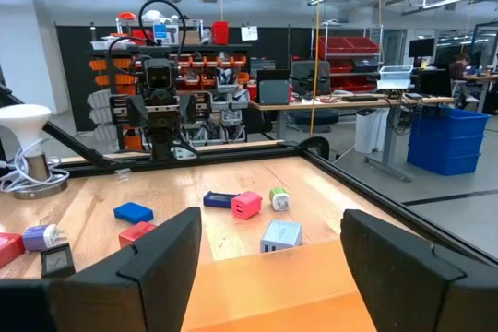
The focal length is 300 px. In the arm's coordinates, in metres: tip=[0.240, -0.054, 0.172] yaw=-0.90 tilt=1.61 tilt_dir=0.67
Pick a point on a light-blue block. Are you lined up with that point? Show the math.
Light-blue block: at (281, 238)
Spot straight below the gripper: below the picture
Gap right in the picture ≈ 0.039 m
Gap up in the picture ≈ 0.239 m
Picture right, in the arm's axes = (cos(yaw), sin(yaw)) = (cos(-0.90), sin(-0.90)) = (0.622, -0.783)
Picture up, in the arm's axes = (-sin(yaw), cos(yaw)) = (0.783, 0.622)
Move = gap right × picture right + gap up × picture up = 0.039 × (0.622, -0.783) + 0.239 × (0.783, 0.622) = (0.211, 0.118) m
Goal = tip + move = (0.240, -0.054) + (0.211, 0.118) = (0.451, 0.064) m
Length of the move = √(0.211² + 0.118²) = 0.242 m
Lined up (within 0.02 m)? 0.242 ≥ 0.02, so no
